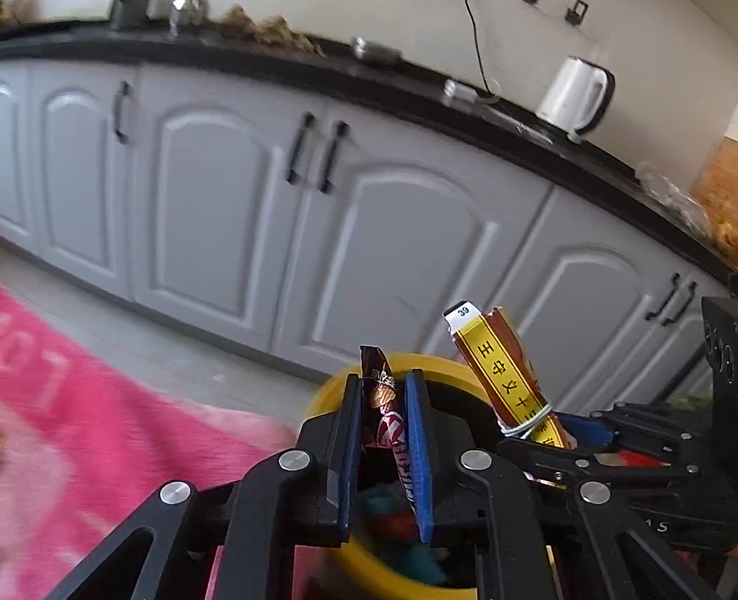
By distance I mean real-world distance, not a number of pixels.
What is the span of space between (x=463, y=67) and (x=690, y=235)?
2.481 ft

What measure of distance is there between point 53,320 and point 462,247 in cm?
109.1

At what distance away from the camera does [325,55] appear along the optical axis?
34.30 inches

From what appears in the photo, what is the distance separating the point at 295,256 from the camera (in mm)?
732

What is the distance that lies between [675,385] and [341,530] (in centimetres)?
101.4

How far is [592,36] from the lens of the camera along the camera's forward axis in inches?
31.69

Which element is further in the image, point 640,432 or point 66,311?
point 66,311

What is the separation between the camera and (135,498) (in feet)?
0.548

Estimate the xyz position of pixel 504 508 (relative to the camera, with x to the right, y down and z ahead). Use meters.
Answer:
(0.025, 0.039, 0.062)

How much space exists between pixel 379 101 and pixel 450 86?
36.6cm

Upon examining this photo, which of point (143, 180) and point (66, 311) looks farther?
point (66, 311)

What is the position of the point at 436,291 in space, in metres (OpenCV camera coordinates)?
(0.129, -0.016, 0.732)

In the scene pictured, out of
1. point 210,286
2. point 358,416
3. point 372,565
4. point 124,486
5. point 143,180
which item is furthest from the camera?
point 210,286

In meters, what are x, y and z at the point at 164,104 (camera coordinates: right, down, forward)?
(-0.384, -0.363, 0.579)

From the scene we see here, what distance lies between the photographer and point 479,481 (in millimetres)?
71

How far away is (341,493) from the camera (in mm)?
72

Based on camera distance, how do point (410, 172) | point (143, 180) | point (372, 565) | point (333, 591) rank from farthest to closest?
point (143, 180) > point (410, 172) > point (333, 591) > point (372, 565)

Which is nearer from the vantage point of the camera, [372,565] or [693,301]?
[372,565]

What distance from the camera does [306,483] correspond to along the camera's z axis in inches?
2.93

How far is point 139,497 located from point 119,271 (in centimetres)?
84.6

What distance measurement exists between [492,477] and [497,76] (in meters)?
1.158

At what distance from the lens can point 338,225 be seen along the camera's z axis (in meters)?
0.682

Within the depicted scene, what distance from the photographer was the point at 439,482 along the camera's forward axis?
0.073m
